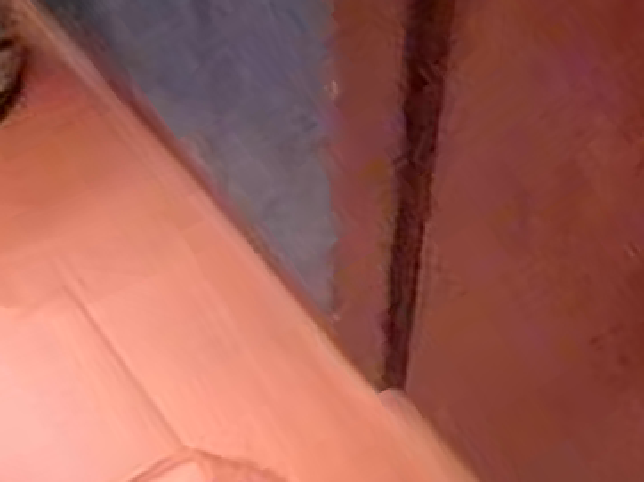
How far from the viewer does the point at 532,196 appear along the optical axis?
0.87m

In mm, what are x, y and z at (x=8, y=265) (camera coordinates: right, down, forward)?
(-363, 28, 1206)

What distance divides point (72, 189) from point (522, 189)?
53.9 centimetres

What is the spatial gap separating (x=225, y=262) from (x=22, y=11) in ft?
1.19

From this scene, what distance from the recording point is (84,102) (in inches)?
44.16

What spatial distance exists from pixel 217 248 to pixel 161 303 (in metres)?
0.10

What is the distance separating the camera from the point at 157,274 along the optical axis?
1219 millimetres

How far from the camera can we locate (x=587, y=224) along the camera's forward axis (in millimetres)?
856

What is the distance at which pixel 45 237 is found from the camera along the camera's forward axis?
1197mm

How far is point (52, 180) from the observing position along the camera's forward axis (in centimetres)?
116.8

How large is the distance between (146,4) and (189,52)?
0.229 feet

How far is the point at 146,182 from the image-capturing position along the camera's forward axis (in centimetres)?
117.3

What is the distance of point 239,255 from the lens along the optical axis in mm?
1200

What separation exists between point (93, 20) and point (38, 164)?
0.623 ft

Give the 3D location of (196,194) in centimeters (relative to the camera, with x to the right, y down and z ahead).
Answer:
(-14.3, -5.3, 118.2)

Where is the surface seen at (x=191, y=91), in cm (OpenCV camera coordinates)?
(-14.2, -16.2, 111.9)

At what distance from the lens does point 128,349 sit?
1246 millimetres
